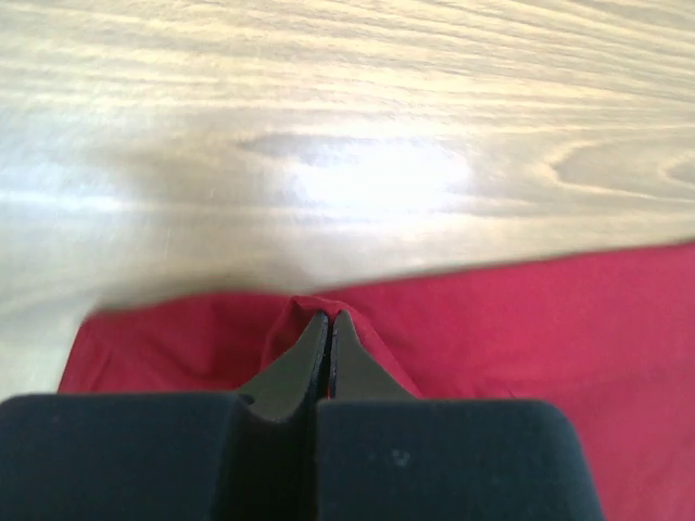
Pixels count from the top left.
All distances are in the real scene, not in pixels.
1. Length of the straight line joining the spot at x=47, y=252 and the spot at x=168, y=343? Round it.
6 cm
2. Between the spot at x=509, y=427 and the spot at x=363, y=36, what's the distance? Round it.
21 cm
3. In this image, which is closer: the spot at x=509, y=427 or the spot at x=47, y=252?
the spot at x=509, y=427
